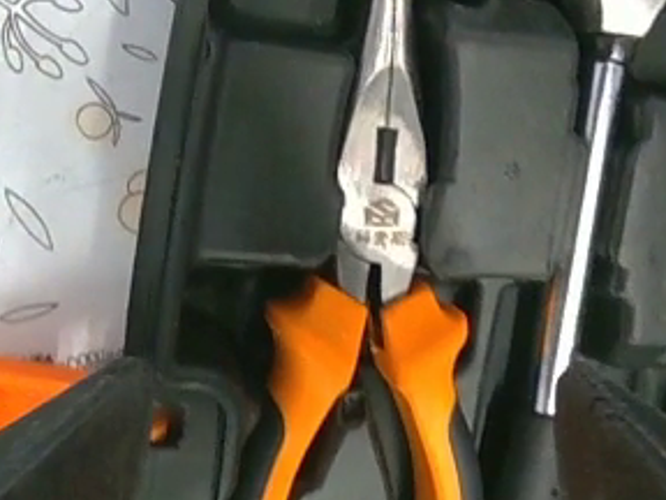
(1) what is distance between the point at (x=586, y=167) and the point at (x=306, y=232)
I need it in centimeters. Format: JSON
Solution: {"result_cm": 5.9}
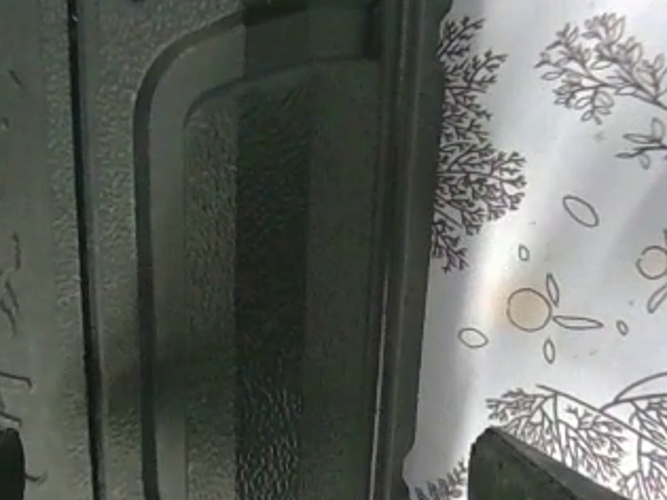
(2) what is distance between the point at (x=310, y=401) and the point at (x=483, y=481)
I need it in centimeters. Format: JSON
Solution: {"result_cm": 3.6}
